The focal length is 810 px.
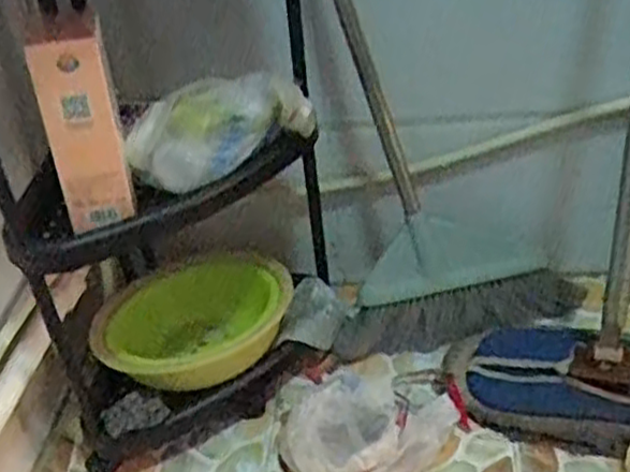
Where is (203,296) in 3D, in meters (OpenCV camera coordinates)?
(-0.145, 0.079, 1.064)

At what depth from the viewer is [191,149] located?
2.581 ft

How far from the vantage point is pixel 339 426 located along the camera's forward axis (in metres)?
0.915

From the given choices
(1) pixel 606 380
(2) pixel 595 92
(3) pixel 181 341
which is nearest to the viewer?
(2) pixel 595 92

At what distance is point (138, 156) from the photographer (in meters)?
0.814

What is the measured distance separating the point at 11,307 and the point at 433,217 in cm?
49.0

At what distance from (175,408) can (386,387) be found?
26.0cm

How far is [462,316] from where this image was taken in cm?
102.4

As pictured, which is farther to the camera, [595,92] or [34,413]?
[34,413]

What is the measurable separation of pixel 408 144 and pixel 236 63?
0.797 ft

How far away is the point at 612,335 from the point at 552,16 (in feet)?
1.359

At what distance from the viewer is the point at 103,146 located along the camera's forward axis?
2.457ft

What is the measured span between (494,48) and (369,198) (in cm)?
26.7

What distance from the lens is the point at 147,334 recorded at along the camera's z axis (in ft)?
3.685

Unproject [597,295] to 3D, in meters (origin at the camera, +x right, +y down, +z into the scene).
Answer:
(0.365, 0.077, 1.040)

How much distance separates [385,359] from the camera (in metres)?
1.047

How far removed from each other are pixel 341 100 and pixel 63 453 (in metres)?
0.552

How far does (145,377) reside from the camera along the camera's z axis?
3.146ft

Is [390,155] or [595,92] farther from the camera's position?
[390,155]

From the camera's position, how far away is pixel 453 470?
913mm

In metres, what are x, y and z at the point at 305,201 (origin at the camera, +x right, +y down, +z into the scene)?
(-0.012, -0.042, 0.987)

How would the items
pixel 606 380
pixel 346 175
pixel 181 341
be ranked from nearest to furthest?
pixel 606 380
pixel 346 175
pixel 181 341

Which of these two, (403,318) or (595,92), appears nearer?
(595,92)
